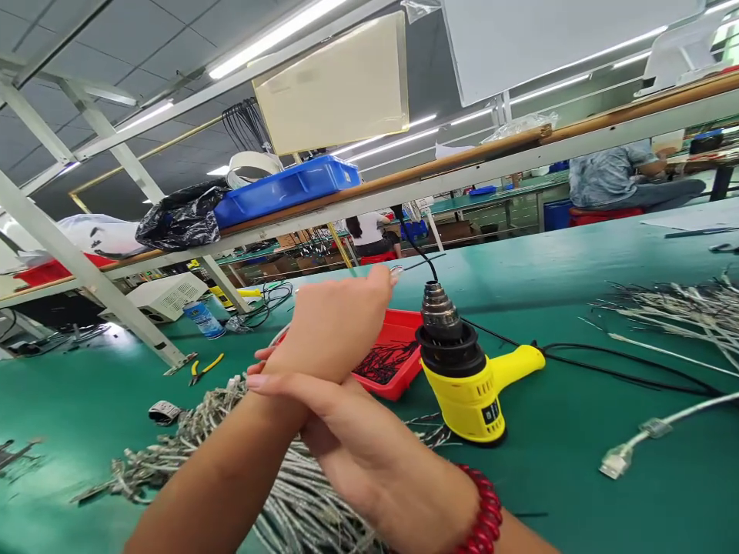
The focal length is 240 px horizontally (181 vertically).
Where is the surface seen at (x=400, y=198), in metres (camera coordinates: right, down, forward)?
(0.044, -0.157, 0.369)

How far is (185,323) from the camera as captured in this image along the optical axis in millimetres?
1338

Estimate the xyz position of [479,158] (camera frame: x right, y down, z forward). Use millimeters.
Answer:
(143, -209, 334)

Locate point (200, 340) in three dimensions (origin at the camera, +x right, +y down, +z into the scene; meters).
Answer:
(-1.023, 0.512, 1.353)

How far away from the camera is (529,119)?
0.462 metres

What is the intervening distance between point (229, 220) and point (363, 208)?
24.7 cm

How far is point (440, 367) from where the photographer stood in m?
0.276

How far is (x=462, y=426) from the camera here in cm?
32.7

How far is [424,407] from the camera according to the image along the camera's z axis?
1.409ft

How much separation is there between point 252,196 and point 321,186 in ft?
0.395

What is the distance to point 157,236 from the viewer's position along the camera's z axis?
385 mm

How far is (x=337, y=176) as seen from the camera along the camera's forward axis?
14.75 inches

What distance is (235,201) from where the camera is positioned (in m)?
0.383

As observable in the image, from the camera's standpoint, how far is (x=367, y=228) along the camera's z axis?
8.711ft

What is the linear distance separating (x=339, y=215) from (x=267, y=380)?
33.4 cm
